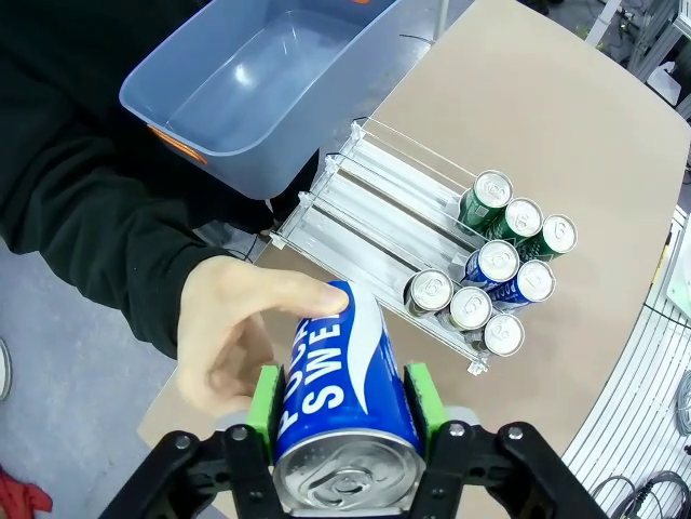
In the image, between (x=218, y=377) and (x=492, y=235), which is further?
(x=492, y=235)

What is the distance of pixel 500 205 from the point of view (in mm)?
461

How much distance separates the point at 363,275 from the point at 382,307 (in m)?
0.06

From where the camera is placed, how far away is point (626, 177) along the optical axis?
59.8 centimetres

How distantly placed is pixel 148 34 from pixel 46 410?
1961 mm

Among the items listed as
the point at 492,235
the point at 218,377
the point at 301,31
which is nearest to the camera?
the point at 218,377

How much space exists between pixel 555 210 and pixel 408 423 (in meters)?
0.60

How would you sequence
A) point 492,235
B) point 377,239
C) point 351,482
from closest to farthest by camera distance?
point 351,482
point 492,235
point 377,239

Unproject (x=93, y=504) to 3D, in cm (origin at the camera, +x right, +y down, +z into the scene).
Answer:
(-124.2, 118.3, 132.6)

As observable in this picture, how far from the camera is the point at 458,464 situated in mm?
87

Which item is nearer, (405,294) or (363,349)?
(363,349)

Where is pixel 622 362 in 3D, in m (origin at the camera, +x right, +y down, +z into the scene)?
(0.576, 0.212, 0.651)

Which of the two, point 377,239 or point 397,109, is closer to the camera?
point 377,239

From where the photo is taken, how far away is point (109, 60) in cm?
34.5

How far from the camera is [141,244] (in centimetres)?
24.1

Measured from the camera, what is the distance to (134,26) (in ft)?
1.14

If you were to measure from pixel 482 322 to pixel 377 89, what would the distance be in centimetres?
152.5

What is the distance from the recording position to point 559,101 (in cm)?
63.9

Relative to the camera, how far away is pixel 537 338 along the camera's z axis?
55.5 cm

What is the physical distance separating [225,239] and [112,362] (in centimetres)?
77.5

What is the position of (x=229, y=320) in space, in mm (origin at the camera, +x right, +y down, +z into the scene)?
(-61, 30, 191)

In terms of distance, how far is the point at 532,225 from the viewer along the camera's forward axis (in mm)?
450

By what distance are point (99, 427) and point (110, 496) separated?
1.148 ft
